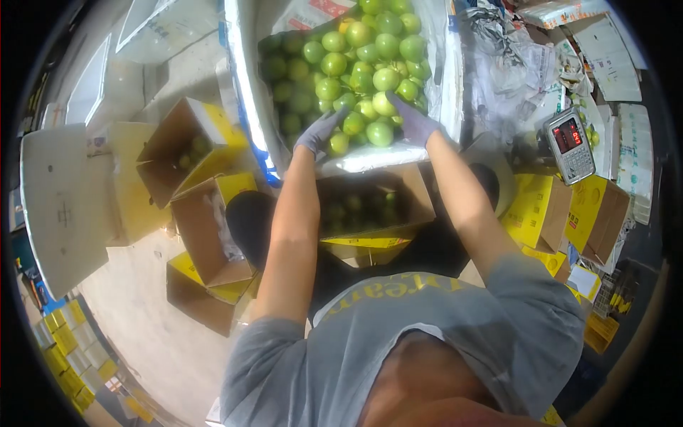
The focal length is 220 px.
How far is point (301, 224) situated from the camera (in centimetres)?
33.9

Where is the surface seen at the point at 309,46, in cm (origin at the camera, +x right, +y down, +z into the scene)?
(-7.7, -38.0, 40.1)

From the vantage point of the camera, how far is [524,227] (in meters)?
0.593

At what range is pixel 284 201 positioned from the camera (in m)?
0.350

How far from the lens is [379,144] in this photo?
0.477m

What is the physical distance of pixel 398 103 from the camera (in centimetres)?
41.1

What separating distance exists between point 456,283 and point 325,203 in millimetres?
468

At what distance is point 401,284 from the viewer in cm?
25.9

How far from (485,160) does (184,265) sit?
1038 millimetres

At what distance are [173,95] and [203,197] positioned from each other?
49.2cm

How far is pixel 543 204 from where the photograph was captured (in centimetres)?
51.5

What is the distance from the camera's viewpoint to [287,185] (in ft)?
1.192

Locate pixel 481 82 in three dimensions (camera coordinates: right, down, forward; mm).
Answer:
(534, -492, 609)

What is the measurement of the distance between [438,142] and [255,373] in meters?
0.450

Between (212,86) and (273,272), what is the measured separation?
0.779m

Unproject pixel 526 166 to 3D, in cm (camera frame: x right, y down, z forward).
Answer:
(86.4, -20.3, 74.2)

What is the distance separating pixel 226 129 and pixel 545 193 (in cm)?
112.6

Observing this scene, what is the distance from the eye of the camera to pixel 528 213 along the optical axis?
0.589 metres
